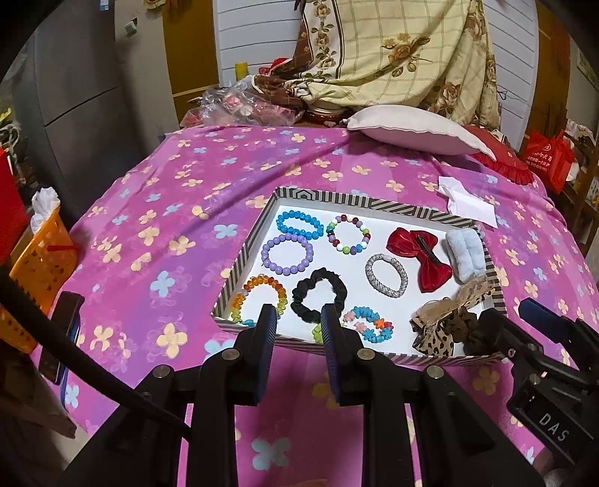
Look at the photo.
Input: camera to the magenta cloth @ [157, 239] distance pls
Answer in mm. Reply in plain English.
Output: I'd say 318 mm.
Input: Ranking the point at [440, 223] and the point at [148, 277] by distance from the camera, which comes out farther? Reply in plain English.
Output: That would be the point at [440, 223].
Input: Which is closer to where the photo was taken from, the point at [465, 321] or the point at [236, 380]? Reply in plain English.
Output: The point at [236, 380] is closer.
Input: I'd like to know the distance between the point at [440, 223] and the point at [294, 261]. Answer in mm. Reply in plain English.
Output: I'd say 244 mm.
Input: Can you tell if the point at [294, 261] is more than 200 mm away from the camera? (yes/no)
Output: yes
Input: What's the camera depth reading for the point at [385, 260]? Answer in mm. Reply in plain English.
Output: 294 mm or so.
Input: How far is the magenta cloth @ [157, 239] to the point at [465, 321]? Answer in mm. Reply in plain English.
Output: The distance is about 445 mm.
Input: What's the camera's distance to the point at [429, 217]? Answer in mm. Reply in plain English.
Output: About 320 mm from the camera.
